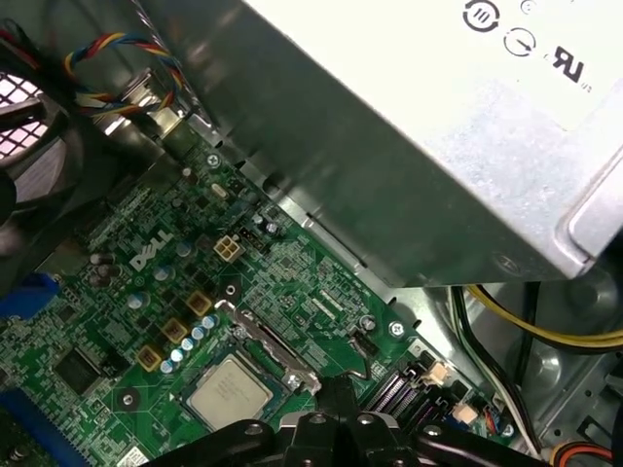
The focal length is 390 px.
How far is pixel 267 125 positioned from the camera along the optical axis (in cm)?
13.1

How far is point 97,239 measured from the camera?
0.208m

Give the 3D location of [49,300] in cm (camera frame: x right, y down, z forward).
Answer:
(-14.0, 3.3, 20.3)

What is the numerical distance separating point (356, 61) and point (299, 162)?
73 millimetres

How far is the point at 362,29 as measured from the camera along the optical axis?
6.9cm

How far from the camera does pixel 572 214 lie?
6.4 centimetres

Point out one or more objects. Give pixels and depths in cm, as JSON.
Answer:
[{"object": "grey power-supply box", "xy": [467, 127], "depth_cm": 6.6}]

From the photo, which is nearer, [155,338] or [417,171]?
[417,171]

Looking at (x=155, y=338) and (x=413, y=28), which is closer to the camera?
(x=413, y=28)

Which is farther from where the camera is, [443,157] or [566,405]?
[566,405]

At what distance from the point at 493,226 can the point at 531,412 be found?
18.7 cm

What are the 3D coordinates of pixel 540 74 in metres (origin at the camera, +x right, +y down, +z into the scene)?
(0.040, -0.029, 0.067)

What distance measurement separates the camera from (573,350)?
0.151m

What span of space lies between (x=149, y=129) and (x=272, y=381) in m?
0.138

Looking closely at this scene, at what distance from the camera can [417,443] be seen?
0.102 metres

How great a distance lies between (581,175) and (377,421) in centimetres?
7.9

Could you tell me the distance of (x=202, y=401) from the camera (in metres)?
0.191

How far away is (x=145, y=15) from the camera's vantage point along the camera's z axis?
131 mm
